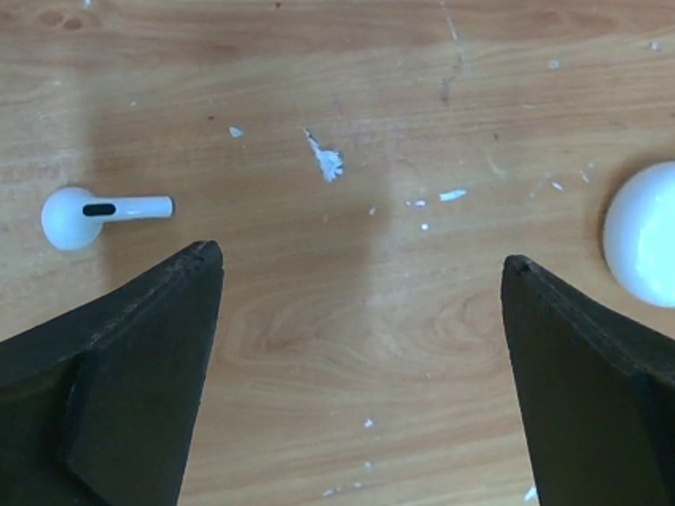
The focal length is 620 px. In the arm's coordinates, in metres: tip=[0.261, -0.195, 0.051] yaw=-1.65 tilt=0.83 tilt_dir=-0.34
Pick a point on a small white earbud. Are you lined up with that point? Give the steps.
Small white earbud: pixel (75, 214)
Where the gripper would land, going straight down: (322, 239)
Gap right in the image: about -0.067 m
Gap up in the image: about 0.010 m
Image right, in the arm's axes = (cos(yaw), sin(yaw)) = (cos(-1.65), sin(-1.65)) = (-0.079, -0.997)
Image up, in the arm's axes = (-sin(yaw), cos(yaw)) = (0.997, -0.079)
Move = gap right * image right + gap up * image up = -0.067 * (-0.079, -0.997) + 0.010 * (0.997, -0.079) = (0.015, 0.066) m
Target = tip + move = (0.261, -0.195) + (0.015, 0.066) = (0.276, -0.129) m
Length of the move = sqrt(0.015^2 + 0.066^2) = 0.068 m
Lined up (within 0.02 m)? 0.068 >= 0.02, so no
